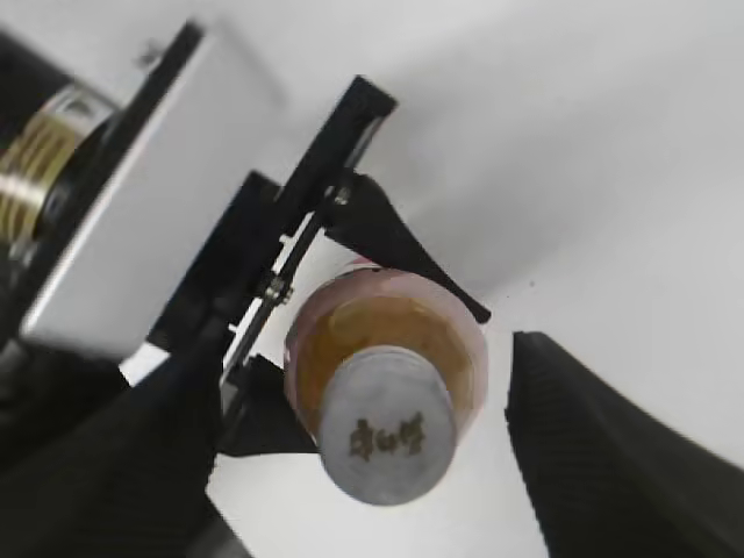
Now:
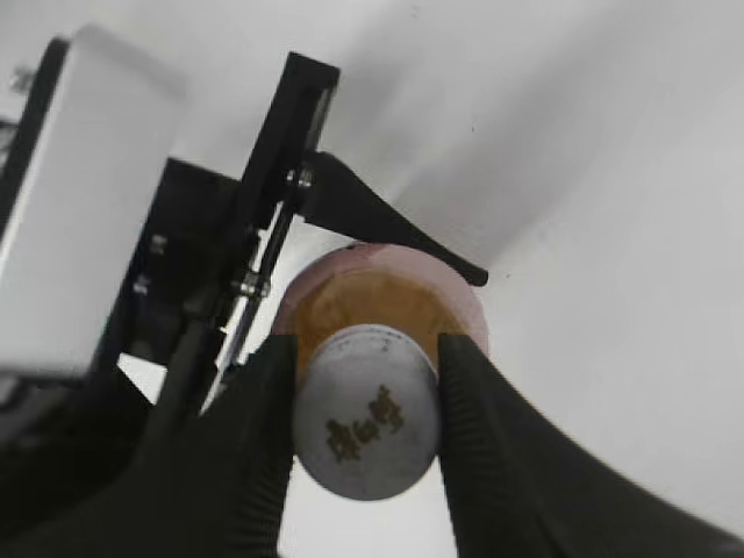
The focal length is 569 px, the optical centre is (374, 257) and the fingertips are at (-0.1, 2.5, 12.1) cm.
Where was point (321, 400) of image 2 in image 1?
[352, 409]
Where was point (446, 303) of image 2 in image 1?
[458, 337]
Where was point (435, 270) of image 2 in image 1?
[448, 303]
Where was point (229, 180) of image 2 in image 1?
[274, 186]
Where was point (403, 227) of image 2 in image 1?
[422, 258]
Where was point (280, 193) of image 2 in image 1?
[313, 204]
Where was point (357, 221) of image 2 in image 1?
[381, 246]
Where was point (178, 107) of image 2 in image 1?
[273, 115]
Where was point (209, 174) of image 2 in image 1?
[261, 179]
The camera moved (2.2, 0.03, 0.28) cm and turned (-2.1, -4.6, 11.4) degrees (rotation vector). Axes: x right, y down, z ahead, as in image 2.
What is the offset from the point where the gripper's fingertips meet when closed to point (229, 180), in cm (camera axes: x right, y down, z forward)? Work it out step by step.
Same point in image 1: (274, 186)
Lens distortion: small
Corrected for the turn = (274, 186) rotated by (2.1, 4.6, -11.4) degrees = (306, 182)
Disparity in x = 306 - 229 = 77 px
Pixels from centre = 306 - 374 = -68 px
Depth = (focal length · move right - pixels from centre · move ahead) / disparity = (569 · 2.2 - (-68) · 0.28) / 77 = (1251.8 - (-19.04)) / 77 = 1270.84 / 77 = 16.5 cm
Right of the camera = (x - centre x) · depth / focal length = (229 - 374) · 16.5 / 569 = -4.2 cm
Down from the camera = (y - centre y) · depth / focal length = (180 - 257) · 16.5 / 569 = -2.2 cm
Offset = (right, down, depth) - fingertips = (-4.2, -2.2, 16.5) - (-0.1, 2.5, 12.1) = (-4.1, -4.7, 4.4) cm
Would closing now pinch that exact spot? no
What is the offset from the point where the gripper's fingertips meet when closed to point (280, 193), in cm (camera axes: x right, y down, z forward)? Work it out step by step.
Same point in image 1: (313, 204)
Lens distortion: small
Corrected for the turn = (313, 204) rotated by (2.1, 4.6, -11.4) degrees = (347, 192)
Disparity in x = 347 - 280 = 67 px
Pixels from centre = 347 - 374 = -27 px
Depth = (focal length · move right - pixels from centre · move ahead) / disparity = (569 · 2.2 - (-27) · 0.28) / 67 = (1251.8 - (-7.56)) / 67 = 1259.36 / 67 = 18.8 cm
Right of the camera = (x - centre x) · depth / focal length = (280 - 374) · 18.8 / 569 = -3.1 cm
Down from the camera = (y - centre y) · depth / focal length = (193 - 257) · 18.8 / 569 = -2.1 cm
Offset = (right, down, depth) - fingertips = (-3.1, -2.1, 18.8) - (-0.1, 2.5, 12.1) = (-3.0, -4.6, 6.7) cm
Would closing now pinch that exact spot? no
